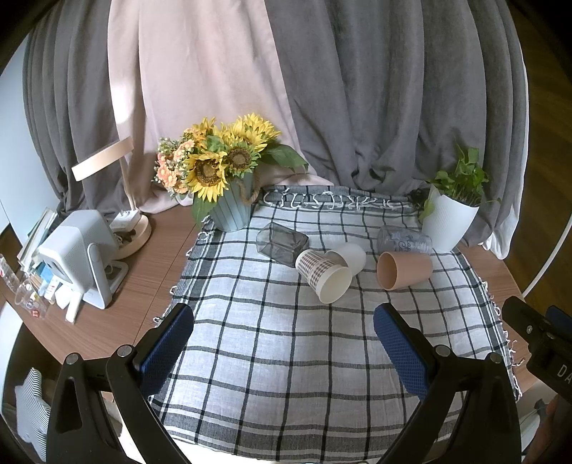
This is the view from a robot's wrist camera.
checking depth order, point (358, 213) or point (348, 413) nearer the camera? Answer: point (348, 413)
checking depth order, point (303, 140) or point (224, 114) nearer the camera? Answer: point (224, 114)
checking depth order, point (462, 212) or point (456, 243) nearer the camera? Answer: point (462, 212)
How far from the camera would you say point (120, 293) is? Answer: approximately 15.5 in
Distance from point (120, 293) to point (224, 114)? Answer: approximately 20.0 in
